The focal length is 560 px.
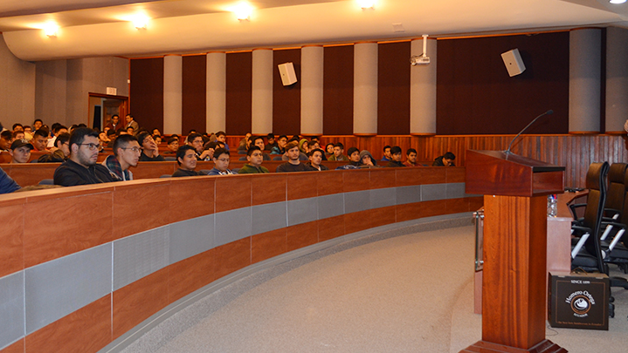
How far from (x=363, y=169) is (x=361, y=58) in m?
6.46

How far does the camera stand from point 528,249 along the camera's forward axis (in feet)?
9.01

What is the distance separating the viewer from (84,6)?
360 inches

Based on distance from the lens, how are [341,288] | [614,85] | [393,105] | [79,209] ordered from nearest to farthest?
[79,209], [341,288], [614,85], [393,105]

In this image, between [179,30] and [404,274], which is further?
[179,30]

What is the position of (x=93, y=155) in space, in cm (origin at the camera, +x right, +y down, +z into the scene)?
(-148, -14, 384)

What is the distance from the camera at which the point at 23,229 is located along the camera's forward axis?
2197 millimetres

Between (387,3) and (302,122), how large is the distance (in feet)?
15.4

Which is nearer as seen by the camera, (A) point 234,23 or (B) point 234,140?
(A) point 234,23

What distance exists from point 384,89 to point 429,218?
559 cm

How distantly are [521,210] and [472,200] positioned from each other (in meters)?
7.58

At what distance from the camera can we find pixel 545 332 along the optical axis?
3.12m

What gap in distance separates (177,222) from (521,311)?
2.22 meters

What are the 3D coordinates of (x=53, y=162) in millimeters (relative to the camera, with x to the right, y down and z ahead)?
(-2682, -142, 5884)

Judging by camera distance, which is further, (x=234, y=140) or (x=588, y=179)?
(x=234, y=140)

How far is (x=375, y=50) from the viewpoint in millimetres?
13360

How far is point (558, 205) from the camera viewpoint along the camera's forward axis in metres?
4.70

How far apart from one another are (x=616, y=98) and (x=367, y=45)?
5512mm

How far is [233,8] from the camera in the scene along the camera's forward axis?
1082cm

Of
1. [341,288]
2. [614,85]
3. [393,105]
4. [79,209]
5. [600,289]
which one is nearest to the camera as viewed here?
[79,209]

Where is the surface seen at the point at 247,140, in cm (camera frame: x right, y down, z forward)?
(-151, -81, 1286)

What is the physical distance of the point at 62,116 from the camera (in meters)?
15.4

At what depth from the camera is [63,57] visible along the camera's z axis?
543 inches
